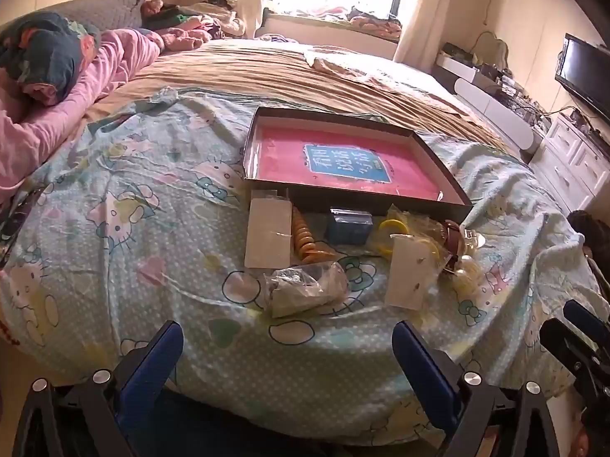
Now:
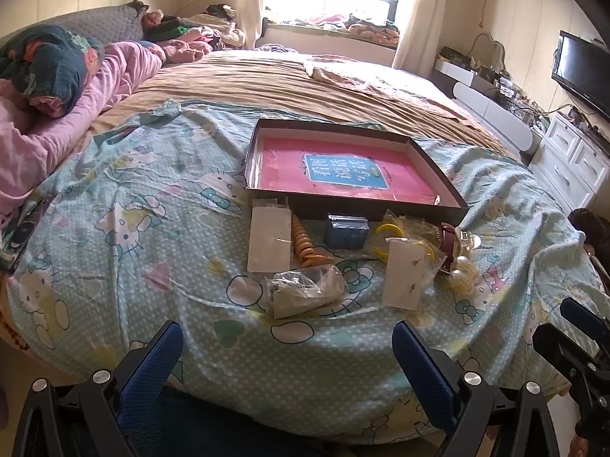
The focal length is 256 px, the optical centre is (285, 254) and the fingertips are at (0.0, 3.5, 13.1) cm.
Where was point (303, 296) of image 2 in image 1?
[304, 295]
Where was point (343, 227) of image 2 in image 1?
[346, 222]
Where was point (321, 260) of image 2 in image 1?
[323, 256]
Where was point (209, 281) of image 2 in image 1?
[204, 277]
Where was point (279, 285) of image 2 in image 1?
[279, 283]
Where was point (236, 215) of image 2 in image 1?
[233, 207]
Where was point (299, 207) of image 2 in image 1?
[298, 199]
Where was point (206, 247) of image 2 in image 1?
[202, 240]
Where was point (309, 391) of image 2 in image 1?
[307, 394]
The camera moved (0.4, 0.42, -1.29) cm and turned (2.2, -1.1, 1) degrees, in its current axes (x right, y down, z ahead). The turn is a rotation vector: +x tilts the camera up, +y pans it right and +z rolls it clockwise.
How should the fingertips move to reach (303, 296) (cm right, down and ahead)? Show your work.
Match in image 1: (304, 295)
Lens distortion: small
Corrected for the turn = (304, 295) rotated by (-2.2, 1.1, -1) degrees = (310, 305)
Shift in y = 305 - 296 = 9 px, too small to triangulate
Depth by eye ≈ 20.0 cm
Right of the camera = (x - centre x) * depth / focal length = (303 - 285) * 20.0 / 256 = 1.4 cm
Down from the camera = (y - centre y) * depth / focal length = (296 - 254) * 20.0 / 256 = 3.3 cm
Offset = (right, down, depth) - fingertips = (1.4, 3.3, 20.0) - (0.0, 3.5, 13.1) = (1.4, -0.2, 6.9) cm
Would closing now pinch that exact spot? no
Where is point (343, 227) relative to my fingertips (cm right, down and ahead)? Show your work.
Match in image 1: (346, 222)
Lens distortion: small
Corrected for the turn = (346, 222) rotated by (-2.2, 1.1, -1) degrees = (350, 231)
Shift in x = 350 - 343 = 7 px, too small to triangulate
Depth by eye ≈ 24.8 cm
Right of the camera = (x - centre x) * depth / focal length = (343 - 285) * 24.8 / 256 = 5.6 cm
Down from the camera = (y - centre y) * depth / focal length = (227 - 254) * 24.8 / 256 = -2.6 cm
Offset = (right, down, depth) - fingertips = (5.6, -2.6, 24.8) - (0.0, 3.5, 13.1) = (5.6, -6.1, 11.7) cm
Would closing now pinch that exact spot? no
